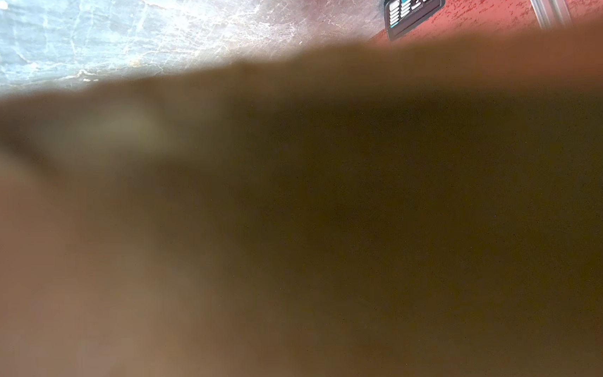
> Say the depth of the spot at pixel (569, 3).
53.5 cm
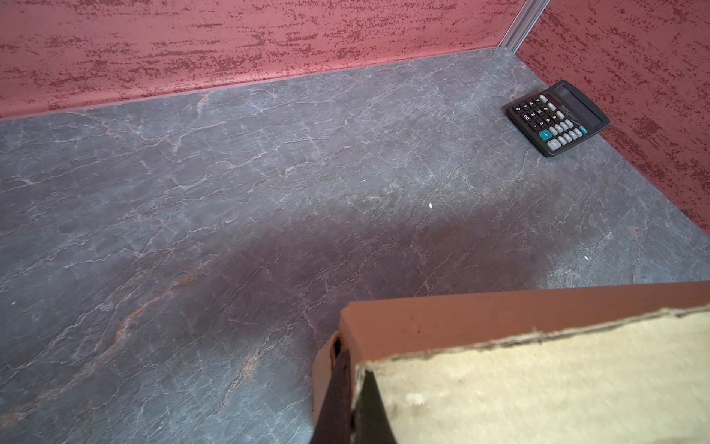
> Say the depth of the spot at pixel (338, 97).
41.3 cm
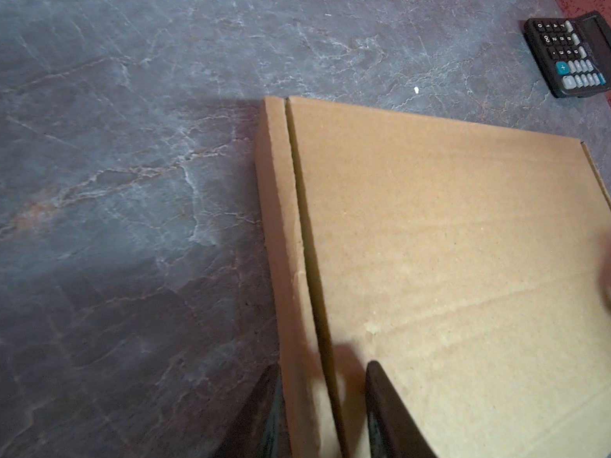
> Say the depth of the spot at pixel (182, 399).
12.1 cm
